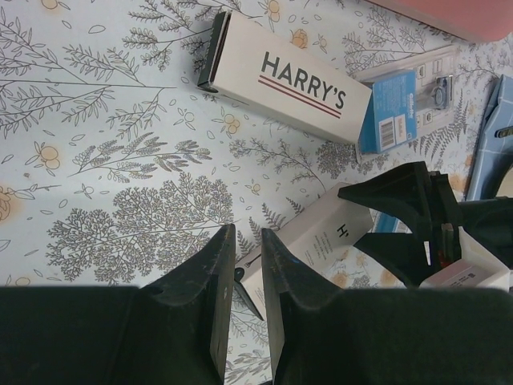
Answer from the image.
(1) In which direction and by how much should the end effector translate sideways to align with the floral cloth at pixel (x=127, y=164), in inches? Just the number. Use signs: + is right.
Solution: -3.8
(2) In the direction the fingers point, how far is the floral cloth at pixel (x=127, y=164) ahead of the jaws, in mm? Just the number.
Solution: 94
